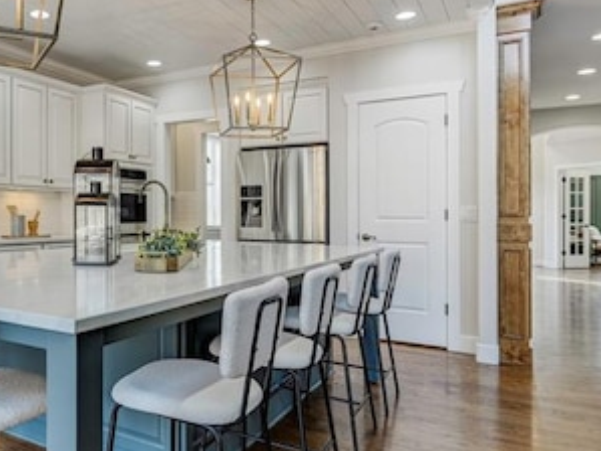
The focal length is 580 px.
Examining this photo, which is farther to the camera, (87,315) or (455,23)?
(455,23)

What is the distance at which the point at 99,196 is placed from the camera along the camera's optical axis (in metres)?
2.25

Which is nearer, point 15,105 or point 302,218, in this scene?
point 15,105

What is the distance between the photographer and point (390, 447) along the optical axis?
292 cm

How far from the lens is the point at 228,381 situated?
1857 mm

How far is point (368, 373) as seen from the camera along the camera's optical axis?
155 inches

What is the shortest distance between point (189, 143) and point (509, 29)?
378cm

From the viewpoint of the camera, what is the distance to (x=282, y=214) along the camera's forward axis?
218 inches

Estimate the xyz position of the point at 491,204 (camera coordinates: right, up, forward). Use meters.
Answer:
(1.35, 0.16, 4.72)

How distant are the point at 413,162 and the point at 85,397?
14.0 ft

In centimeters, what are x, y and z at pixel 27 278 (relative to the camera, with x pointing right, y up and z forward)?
(-94, -19, 184)

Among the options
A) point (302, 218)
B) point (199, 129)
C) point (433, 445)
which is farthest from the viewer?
point (199, 129)

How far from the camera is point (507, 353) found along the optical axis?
15.5 ft

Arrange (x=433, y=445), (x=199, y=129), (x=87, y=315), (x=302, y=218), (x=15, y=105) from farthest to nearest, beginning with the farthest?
(x=199, y=129), (x=302, y=218), (x=15, y=105), (x=433, y=445), (x=87, y=315)

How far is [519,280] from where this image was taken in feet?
15.5

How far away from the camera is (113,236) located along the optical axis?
234cm

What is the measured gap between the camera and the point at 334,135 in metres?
5.41

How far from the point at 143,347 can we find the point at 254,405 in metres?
0.66

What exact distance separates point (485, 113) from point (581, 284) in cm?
608

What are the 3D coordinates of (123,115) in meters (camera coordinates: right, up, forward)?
(-1.79, 1.11, 5.56)

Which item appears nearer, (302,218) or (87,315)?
(87,315)

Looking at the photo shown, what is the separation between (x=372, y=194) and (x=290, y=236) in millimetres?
837

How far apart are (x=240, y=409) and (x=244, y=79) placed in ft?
14.9
